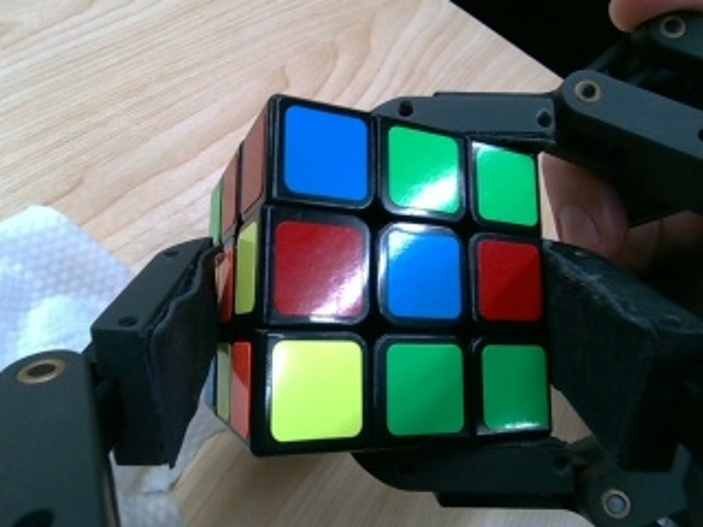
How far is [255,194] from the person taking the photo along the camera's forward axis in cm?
7.9

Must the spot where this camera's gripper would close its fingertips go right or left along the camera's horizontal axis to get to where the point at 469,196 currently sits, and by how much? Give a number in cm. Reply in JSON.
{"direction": "right", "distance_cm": 2.1}

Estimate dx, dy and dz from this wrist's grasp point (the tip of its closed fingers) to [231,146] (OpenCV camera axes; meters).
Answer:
(-0.060, -0.058, 0.114)

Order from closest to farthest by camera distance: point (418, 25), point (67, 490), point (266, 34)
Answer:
point (67, 490) → point (266, 34) → point (418, 25)

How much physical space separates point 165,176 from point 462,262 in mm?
153

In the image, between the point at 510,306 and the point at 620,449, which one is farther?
the point at 510,306

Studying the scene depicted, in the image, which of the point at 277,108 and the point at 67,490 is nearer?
the point at 67,490

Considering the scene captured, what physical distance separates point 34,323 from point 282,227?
0.124 metres

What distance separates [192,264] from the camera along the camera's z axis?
0.088 m

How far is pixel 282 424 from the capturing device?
0.078m

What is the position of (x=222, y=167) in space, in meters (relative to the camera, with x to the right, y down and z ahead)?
(-0.059, -0.044, 0.217)

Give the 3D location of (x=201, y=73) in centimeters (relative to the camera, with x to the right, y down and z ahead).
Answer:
(-7.9, -10.0, 24.5)

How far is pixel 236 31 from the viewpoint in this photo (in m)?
0.275

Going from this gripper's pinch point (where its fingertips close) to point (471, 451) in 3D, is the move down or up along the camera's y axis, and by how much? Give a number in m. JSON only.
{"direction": "down", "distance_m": 0.032}

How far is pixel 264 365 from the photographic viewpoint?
72 millimetres

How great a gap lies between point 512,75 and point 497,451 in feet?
1.110

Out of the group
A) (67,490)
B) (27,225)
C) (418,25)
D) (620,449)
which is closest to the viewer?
(67,490)

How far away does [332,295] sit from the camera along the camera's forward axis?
0.273ft

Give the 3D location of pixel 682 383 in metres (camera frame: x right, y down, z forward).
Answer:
(0.043, 0.016, 0.064)

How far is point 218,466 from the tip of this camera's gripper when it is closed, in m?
0.087

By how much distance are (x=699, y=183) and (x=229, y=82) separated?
216 mm

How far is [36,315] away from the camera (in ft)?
0.501

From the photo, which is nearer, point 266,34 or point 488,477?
point 488,477

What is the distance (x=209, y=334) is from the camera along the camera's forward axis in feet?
0.289

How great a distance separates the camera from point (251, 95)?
0.818ft

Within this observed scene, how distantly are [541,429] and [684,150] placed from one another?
0.060m

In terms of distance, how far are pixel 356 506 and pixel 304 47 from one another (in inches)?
9.91
